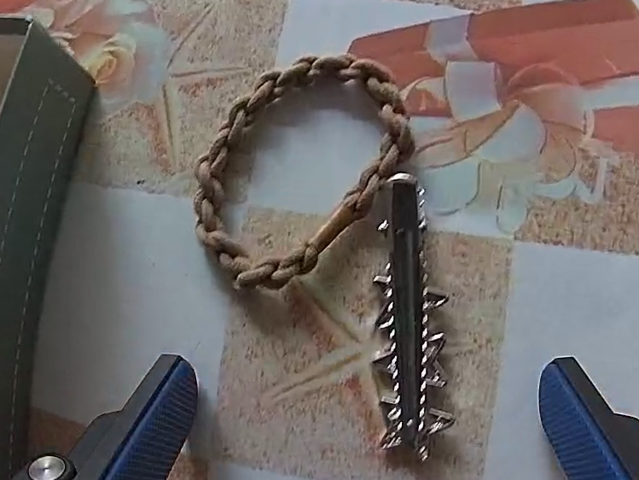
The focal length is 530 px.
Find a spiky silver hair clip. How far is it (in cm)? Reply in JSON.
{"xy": [409, 356], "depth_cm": 11.5}
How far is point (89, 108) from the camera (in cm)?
13.4
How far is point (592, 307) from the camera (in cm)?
12.2
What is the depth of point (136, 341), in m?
0.121
